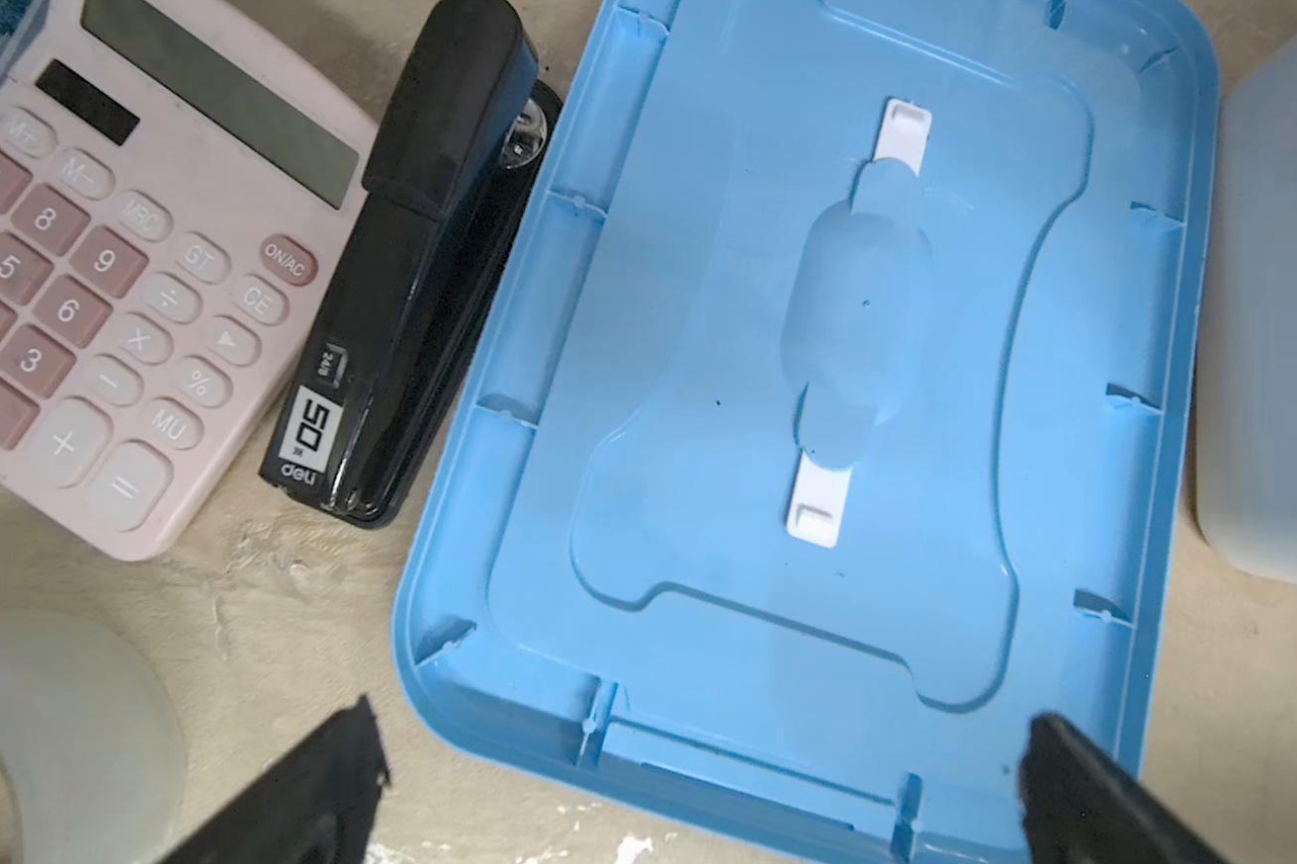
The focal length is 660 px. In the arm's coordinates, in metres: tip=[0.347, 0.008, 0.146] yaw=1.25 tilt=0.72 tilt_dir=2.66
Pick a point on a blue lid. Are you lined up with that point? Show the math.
Blue lid: at (759, 302)
Spot straight below the gripper: (637, 642)
Gap right in the picture ≈ 0.042 m
Gap up in the picture ≈ 0.110 m
Picture right, in the arm's axes = (cos(yaw), sin(yaw)) = (cos(1.25), sin(1.25)) = (0.315, 0.949)
Picture up, in the arm's axes = (-sin(yaw), cos(yaw)) = (-0.949, 0.315)
Move = gap right × picture right + gap up × picture up = 0.042 × (0.315, 0.949) + 0.110 × (-0.949, 0.315) = (-0.091, 0.075) m
New position = tip + move = (0.347, 0.008) + (-0.091, 0.075) = (0.256, 0.083) m
Distance to move = √((-0.091)² + 0.075²) = 0.118 m
Lined up (within 0.02 m)? 0.118 ≥ 0.02, so no
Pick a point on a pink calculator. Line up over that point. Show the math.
Pink calculator: at (80, 302)
Spot straight below the gripper: (637, 642)
Gap right in the picture ≈ -0.170 m
Gap up in the picture ≈ 0.095 m
Picture right, in the arm's axes = (cos(yaw), sin(yaw)) = (cos(1.25), sin(1.25)) = (0.315, 0.949)
Picture up, in the arm's axes = (-sin(yaw), cos(yaw)) = (-0.949, 0.315)
Move = gap right × picture right + gap up × picture up = -0.170 × (0.315, 0.949) + 0.095 × (-0.949, 0.315) = (-0.144, -0.131) m
New position = tip + move = (0.347, 0.008) + (-0.144, -0.131) = (0.203, -0.123) m
Distance to move = √((-0.144)² + (-0.131)²) = 0.195 m
Already lined up (within 0.02 m)? 0.195 ≥ 0.02, so no
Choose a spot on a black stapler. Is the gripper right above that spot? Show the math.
Black stapler: at (450, 174)
Spot straight below the gripper: (637, 642)
Gap right in the picture ≈ -0.057 m
Gap up in the picture ≈ 0.122 m
Picture right, in the arm's axes = (cos(yaw), sin(yaw)) = (cos(1.25), sin(1.25)) = (0.315, 0.949)
Picture up, in the arm's axes = (-sin(yaw), cos(yaw)) = (-0.949, 0.315)
Move = gap right × picture right + gap up × picture up = -0.057 × (0.315, 0.949) + 0.122 × (-0.949, 0.315) = (-0.134, -0.016) m
New position = tip + move = (0.347, 0.008) + (-0.134, -0.016) = (0.213, -0.008) m
Distance to move = √((-0.134)² + (-0.016)²) = 0.135 m
Lined up (within 0.02 m)? 0.135 ≥ 0.02, so no
